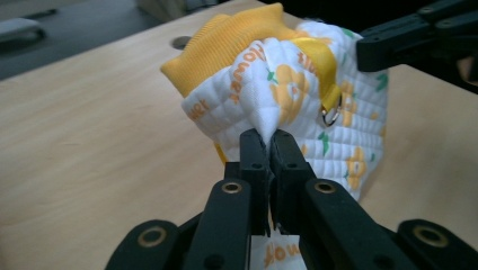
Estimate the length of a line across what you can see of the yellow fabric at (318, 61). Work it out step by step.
Actual size ≈ 4.8 cm
Edge pixels: (307, 37), (337, 100)
Size in the image = sqrt((337 - 307)^2 + (100 - 37)^2) = 70 px
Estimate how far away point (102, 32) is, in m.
1.450
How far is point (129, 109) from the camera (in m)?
0.328
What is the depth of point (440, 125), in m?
0.333
